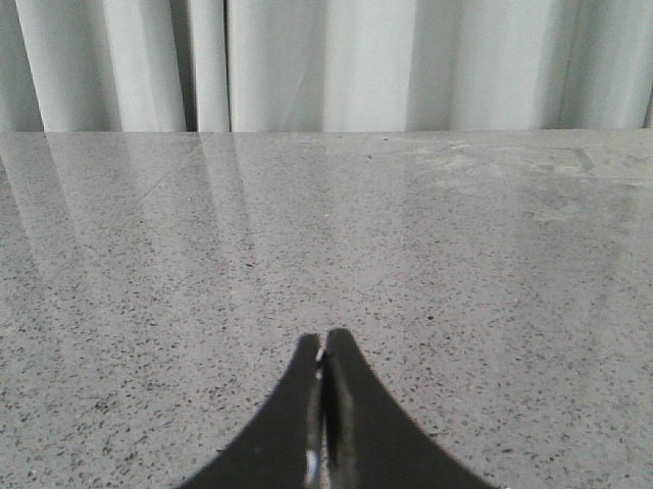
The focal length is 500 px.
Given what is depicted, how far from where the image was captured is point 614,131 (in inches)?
24.37

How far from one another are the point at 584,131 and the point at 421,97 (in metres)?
0.202

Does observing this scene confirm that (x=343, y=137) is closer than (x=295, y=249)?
No

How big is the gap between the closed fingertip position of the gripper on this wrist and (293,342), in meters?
0.147

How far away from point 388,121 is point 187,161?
262 mm

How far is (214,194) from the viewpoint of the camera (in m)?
0.461

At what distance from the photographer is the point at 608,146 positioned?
1.855 feet

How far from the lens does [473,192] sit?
448 millimetres

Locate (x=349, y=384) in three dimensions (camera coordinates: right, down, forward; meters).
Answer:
(0.005, 0.026, 0.087)

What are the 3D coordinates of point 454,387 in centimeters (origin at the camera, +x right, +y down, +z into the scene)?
(5.9, 7.0, 22.8)

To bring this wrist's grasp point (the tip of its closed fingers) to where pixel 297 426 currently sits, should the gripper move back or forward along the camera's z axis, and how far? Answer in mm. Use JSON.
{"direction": "back", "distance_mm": 41}

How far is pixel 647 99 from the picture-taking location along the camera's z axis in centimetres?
62.6

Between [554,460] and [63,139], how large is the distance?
0.650m

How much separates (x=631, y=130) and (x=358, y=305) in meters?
0.516

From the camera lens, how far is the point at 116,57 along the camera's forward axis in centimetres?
64.2

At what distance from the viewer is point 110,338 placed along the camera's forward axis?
0.876 ft

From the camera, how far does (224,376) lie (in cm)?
23.8

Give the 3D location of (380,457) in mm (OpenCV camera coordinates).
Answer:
(7, 30, 66)

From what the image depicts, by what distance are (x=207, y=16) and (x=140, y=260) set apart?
1.233ft

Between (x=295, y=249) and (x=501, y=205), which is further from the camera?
(x=501, y=205)

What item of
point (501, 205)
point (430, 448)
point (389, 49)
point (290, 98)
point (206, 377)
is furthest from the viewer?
point (290, 98)

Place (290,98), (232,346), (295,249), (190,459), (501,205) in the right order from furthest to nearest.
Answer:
(290,98), (501,205), (295,249), (232,346), (190,459)

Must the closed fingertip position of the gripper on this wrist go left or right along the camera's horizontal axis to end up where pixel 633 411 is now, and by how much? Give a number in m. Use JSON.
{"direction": "right", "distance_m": 0.128}

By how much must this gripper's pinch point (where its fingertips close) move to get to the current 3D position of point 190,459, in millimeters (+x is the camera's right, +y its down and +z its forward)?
(-55, 56, 80)

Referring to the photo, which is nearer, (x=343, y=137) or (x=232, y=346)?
(x=232, y=346)

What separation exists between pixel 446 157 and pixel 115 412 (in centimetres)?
42.5

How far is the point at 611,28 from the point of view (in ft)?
1.970
